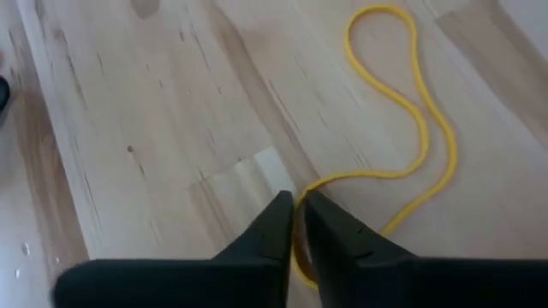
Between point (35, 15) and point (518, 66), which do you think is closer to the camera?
point (518, 66)

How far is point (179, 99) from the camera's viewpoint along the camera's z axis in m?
0.116

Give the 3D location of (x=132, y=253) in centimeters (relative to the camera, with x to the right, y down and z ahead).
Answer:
(-5.3, 3.6, 10.3)

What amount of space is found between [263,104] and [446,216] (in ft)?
0.260

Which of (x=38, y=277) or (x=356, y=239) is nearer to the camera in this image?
(x=356, y=239)

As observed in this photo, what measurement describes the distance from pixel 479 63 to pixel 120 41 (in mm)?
153

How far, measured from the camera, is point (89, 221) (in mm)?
107

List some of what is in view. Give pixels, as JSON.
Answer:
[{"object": "thin yellow rubber band", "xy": [424, 139]}]

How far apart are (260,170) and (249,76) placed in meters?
0.040

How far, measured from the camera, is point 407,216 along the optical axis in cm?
9.9

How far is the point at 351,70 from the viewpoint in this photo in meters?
0.113

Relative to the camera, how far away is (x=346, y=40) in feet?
0.379

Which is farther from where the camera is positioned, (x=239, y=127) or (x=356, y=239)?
(x=239, y=127)

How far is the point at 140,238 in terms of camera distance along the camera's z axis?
0.340ft

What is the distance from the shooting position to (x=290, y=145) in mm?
107

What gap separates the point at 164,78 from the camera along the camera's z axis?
118 millimetres

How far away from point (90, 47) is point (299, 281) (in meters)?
0.135

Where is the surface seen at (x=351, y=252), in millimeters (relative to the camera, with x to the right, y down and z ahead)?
(17, 21, 61)
